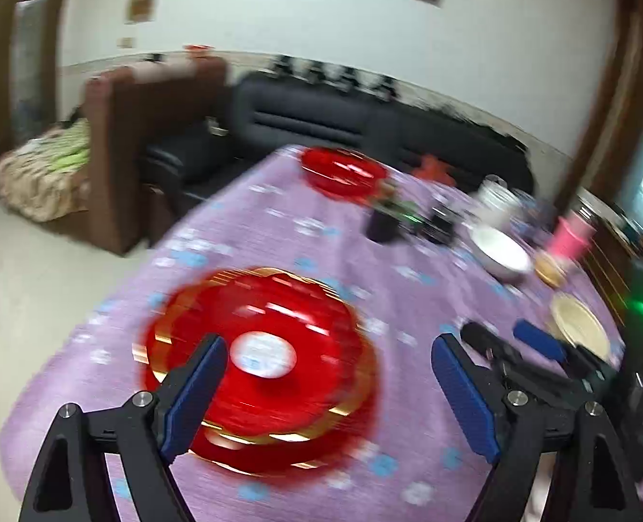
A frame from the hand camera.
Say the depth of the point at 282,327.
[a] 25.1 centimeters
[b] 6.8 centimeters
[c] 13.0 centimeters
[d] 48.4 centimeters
a
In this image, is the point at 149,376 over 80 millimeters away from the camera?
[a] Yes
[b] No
a
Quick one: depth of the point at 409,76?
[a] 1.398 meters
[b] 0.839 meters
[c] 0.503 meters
a
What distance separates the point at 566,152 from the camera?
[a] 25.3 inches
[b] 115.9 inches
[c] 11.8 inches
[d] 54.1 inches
d
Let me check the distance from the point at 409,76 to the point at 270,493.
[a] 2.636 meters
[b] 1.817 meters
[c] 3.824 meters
b
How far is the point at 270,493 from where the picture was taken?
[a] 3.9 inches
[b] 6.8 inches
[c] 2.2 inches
b
